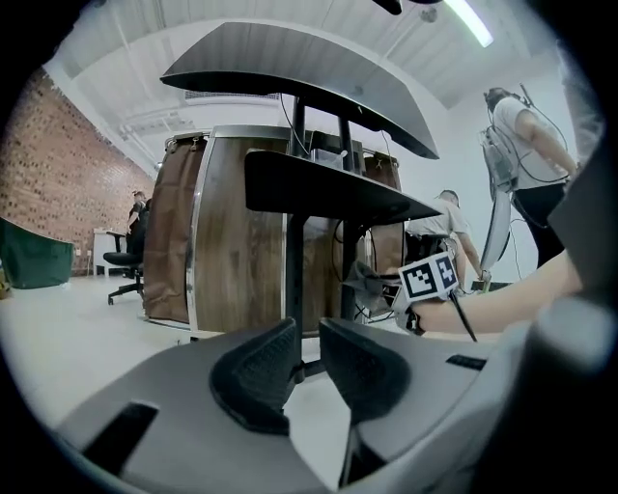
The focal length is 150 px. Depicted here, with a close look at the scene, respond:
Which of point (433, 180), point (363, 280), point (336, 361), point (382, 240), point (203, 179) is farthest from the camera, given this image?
point (433, 180)

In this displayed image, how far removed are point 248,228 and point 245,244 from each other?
0.067 metres

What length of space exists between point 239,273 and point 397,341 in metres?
0.570

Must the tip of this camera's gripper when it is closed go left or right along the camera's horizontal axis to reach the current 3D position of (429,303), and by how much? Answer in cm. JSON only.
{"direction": "right", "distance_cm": 20.1}

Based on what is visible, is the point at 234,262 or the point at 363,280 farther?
the point at 234,262

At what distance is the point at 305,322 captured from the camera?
55.9cm

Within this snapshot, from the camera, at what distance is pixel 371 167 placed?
733mm

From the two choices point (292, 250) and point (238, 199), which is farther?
point (238, 199)

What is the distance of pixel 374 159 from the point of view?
746 millimetres

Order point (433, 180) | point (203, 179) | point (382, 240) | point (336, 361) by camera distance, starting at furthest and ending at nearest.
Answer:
point (433, 180) → point (382, 240) → point (203, 179) → point (336, 361)

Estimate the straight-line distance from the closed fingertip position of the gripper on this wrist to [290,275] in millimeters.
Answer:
326

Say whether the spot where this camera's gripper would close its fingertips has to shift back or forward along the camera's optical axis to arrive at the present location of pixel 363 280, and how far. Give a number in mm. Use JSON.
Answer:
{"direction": "forward", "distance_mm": 248}

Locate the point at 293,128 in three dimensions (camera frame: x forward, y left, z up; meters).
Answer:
(0.452, 0.061, 0.421)

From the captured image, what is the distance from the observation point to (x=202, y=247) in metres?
0.502

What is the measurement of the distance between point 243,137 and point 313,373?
1.074m

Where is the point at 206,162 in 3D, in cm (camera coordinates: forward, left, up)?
(53.3, 47.3, 37.0)

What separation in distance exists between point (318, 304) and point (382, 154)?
36.06 inches

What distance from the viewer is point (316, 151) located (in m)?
0.279

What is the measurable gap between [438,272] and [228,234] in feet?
2.088

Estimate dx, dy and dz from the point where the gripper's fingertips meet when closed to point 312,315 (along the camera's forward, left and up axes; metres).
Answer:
(0.459, -0.003, -0.246)

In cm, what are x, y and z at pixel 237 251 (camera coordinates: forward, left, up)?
(53.5, 28.4, -3.2)

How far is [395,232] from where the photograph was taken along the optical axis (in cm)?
74.8

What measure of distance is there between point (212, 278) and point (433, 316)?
0.670 metres

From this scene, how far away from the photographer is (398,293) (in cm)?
24.3

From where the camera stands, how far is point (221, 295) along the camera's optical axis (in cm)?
50.1

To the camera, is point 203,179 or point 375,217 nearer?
point 375,217

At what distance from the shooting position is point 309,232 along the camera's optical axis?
595 mm
